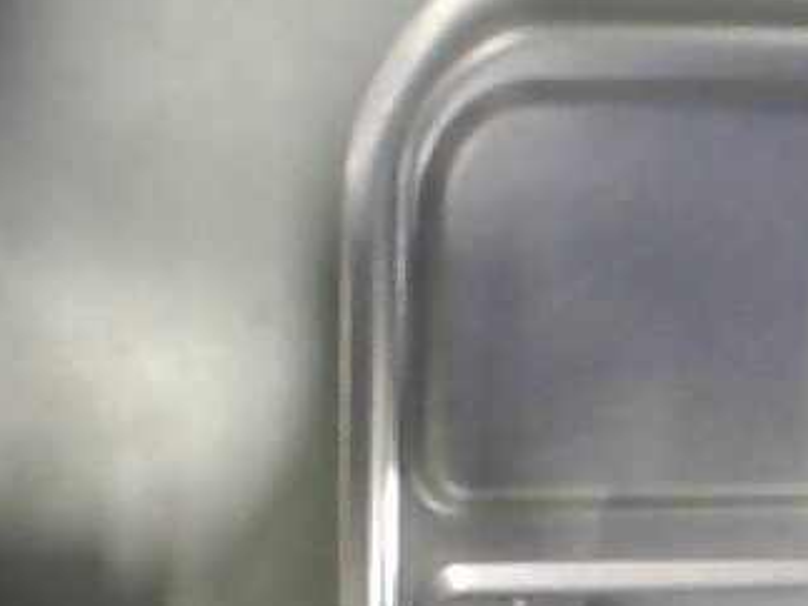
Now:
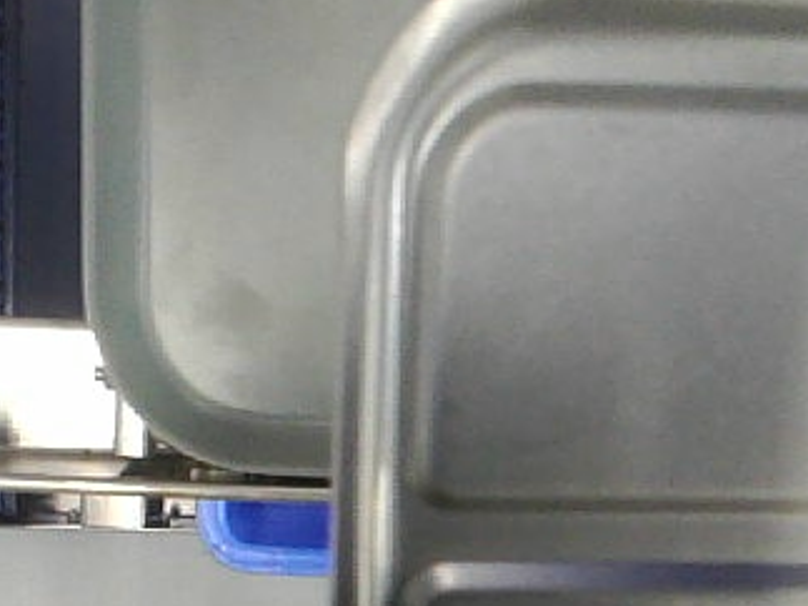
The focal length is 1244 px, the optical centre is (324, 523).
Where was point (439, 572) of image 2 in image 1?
[449, 577]
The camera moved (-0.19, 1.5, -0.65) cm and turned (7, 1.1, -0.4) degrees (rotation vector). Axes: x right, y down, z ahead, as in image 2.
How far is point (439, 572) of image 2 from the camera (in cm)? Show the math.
Match in image 1: (449, 577)
Lens distortion: small
Without the rotation = (449, 577) rotated by (-7, -1.1, 0.4) degrees = (425, 731)
Parallax in y = 731 - 572 = 159 px
Pixels from centre = 731 - 523 = 208 px
Depth = (focal length * move down - pixels from centre * move ahead) / parallax = (1244 * 1.5 - 208 * (-0.65)) / 159 = (1866 - (-135.2)) / 159 = 2001.2 / 159 = 12.6 cm
